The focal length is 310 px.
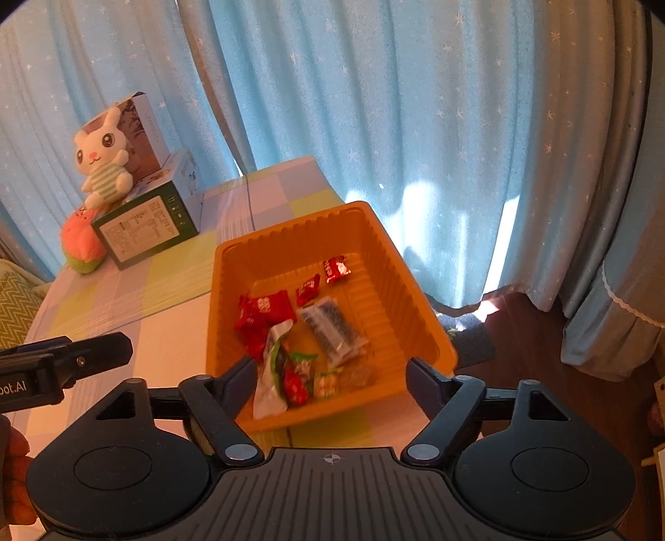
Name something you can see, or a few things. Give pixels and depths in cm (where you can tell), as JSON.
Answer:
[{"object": "green box", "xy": [146, 227], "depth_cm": 52.0}, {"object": "white plush bunny", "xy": [102, 162], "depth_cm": 44.1}, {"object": "orange plastic tray", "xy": [387, 250], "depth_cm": 33.2}, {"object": "white-and-green pouch", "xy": [270, 383], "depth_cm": 29.1}, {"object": "red packet", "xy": [266, 310], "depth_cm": 36.0}, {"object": "dark clear-wrapped bar", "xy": [333, 329]}]

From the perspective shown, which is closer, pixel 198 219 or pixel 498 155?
pixel 198 219

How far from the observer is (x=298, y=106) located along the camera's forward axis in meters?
0.687

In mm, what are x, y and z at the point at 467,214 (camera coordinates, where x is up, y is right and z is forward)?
(219, 410, 855)

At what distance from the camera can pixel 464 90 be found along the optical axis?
613 mm

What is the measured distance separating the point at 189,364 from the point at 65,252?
518mm

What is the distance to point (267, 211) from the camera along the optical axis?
572mm

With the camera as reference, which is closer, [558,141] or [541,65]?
[541,65]

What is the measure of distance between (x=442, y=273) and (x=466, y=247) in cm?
15.1

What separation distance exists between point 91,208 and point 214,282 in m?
0.373

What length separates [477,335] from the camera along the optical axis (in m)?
1.133

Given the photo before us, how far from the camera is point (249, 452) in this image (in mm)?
57

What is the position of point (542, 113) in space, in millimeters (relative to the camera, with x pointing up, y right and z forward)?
(494, 599, 627)

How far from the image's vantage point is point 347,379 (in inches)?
11.73

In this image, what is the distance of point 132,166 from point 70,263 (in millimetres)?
283

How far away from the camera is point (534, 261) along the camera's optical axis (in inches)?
40.77

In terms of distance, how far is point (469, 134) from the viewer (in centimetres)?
68.5

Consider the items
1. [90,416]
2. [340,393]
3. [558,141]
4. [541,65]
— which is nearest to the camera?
[90,416]
